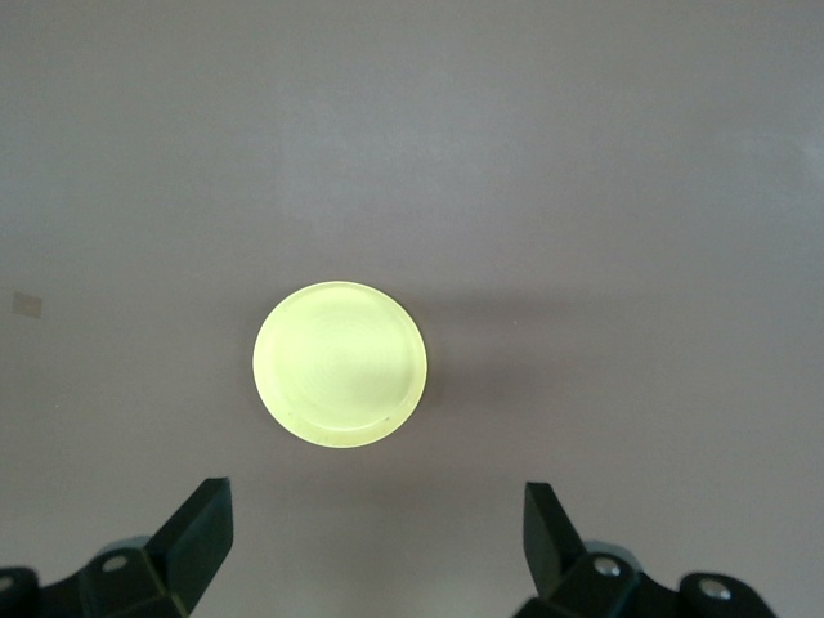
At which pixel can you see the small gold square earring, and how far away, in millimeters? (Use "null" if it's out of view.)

null

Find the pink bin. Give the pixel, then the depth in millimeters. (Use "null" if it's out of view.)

null

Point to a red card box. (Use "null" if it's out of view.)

null

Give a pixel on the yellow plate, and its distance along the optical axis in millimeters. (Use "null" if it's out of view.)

(x=337, y=365), 550 millimetres

